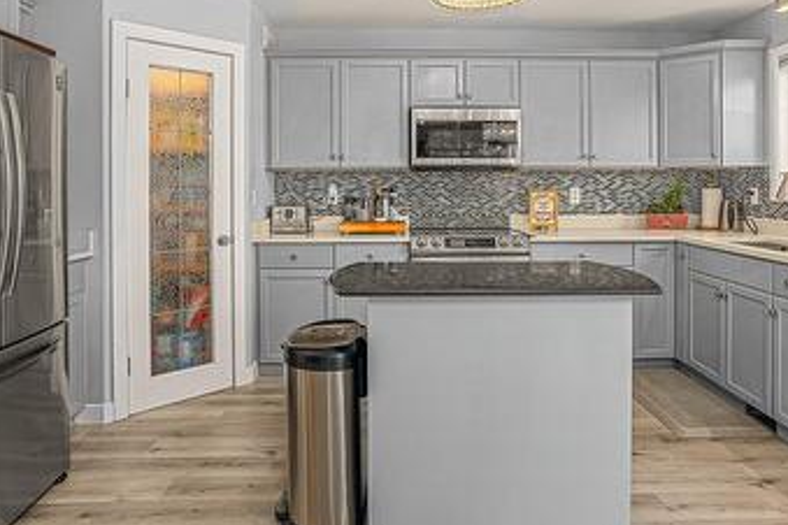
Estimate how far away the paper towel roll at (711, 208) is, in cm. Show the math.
Edge pixels: (712, 187), (711, 229)
Actual span ≈ 32.0 cm
Span in the image = sqrt((712 - 711)^2 + (229 - 187)^2) = 42 px
Focal length ≈ 640 px
Depth = focal length * actual span / span in the image = 640 * 32.0 / 42 = 487.6 cm
